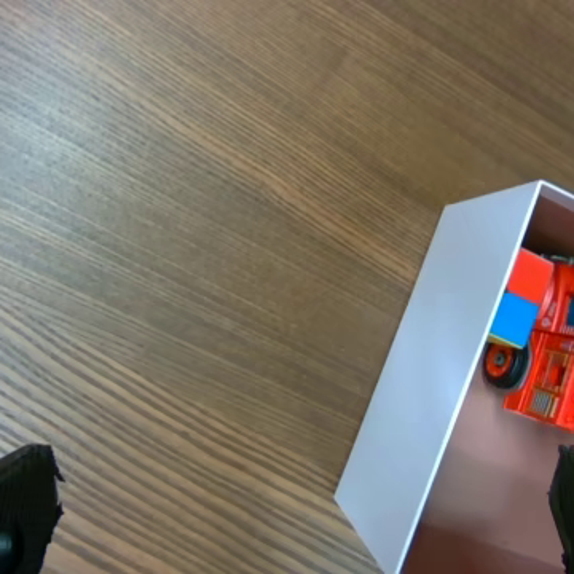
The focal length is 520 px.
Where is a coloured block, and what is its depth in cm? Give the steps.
Position in the image: (514, 324)
Opposite edges: (505, 344), (523, 298)
Size in the image = sqrt((523 - 505)^2 + (344 - 298)^2) = 49 px
Physical size ≈ 2.7 cm
Distance = focal length * physical size / size in the image = 520 * 2.7 / 49 = 28.7 cm
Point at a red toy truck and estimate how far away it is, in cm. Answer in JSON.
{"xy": [573, 373], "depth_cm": 27.2}
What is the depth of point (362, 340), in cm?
30.9
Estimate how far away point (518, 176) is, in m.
0.33
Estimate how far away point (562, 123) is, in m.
0.34
